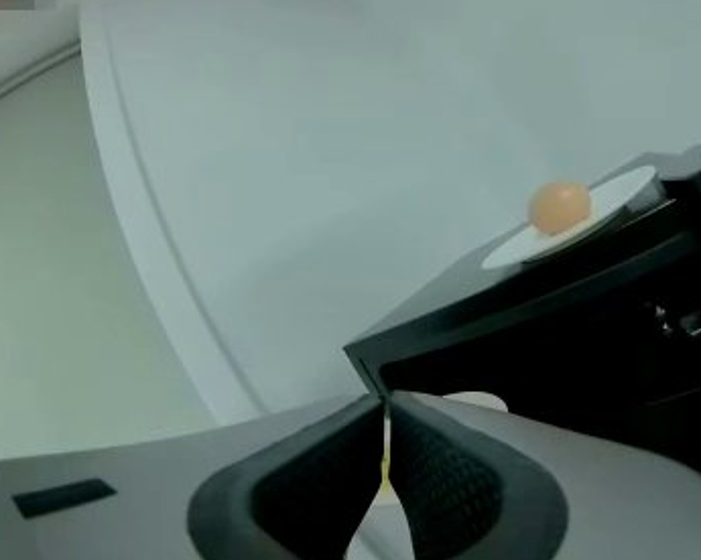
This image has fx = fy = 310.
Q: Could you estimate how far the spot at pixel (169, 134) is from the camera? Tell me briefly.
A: Roughly 764 millimeters from the viewpoint.
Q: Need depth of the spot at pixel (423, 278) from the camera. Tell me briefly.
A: About 833 millimeters from the camera.
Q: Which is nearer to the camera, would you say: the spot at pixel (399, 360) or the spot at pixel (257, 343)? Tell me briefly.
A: It's the spot at pixel (399, 360).
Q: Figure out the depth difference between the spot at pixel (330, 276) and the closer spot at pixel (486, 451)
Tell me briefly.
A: By about 723 millimeters.
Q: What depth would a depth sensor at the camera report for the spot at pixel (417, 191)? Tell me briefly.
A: The spot at pixel (417, 191) sits about 871 millimeters away.
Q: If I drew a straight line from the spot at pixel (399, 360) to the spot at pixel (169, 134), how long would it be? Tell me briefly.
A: Around 869 millimeters, point to point.
